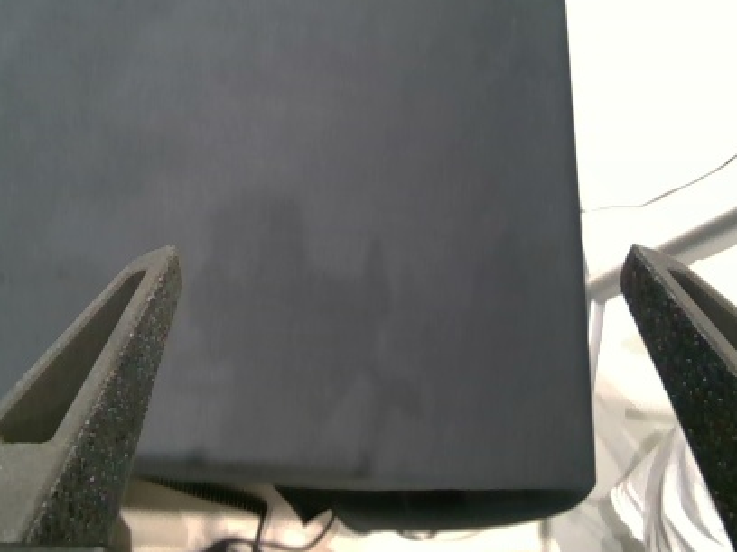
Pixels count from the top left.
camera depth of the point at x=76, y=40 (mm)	406
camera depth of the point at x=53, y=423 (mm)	83
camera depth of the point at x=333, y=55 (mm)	457
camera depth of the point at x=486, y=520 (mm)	481
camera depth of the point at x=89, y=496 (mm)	79
